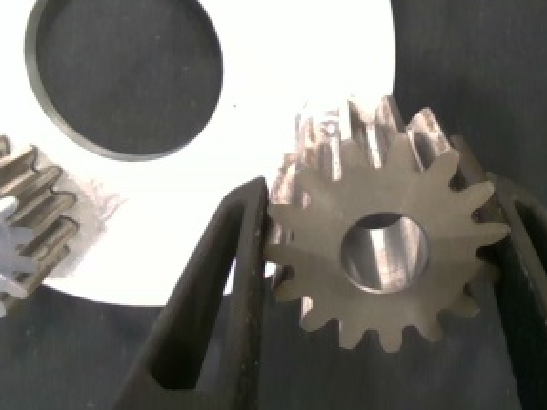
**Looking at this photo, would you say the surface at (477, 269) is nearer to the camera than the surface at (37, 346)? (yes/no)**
yes

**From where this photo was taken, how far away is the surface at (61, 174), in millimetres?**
171 mm

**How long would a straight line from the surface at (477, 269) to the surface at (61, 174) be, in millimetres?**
115 mm

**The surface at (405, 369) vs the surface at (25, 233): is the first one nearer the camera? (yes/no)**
no

